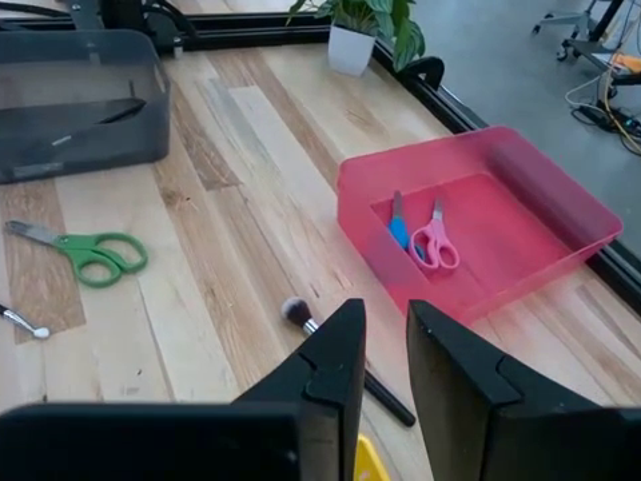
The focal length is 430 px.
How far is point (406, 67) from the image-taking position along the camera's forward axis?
0.676 m

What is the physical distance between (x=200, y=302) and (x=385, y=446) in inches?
7.47

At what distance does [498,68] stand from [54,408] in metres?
3.401

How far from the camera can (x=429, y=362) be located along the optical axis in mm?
84

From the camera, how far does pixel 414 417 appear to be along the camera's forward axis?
0.330 metres

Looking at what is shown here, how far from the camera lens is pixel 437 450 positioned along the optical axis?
0.080m

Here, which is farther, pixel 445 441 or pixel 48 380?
pixel 48 380

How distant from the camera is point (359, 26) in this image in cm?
63.2

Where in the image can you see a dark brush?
[123,111]

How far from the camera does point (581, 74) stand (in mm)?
3121

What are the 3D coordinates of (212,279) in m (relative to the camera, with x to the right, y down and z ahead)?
(-0.095, 0.035, 0.394)

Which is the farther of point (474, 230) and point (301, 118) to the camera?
point (301, 118)

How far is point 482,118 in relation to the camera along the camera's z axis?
2.455 metres

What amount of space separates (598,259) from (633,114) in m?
3.077

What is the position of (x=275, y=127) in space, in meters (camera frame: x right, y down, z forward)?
(-0.056, -0.144, 0.560)

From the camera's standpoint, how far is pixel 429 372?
0.084 meters

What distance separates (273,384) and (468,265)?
16.58 inches

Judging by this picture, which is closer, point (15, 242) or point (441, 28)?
point (15, 242)
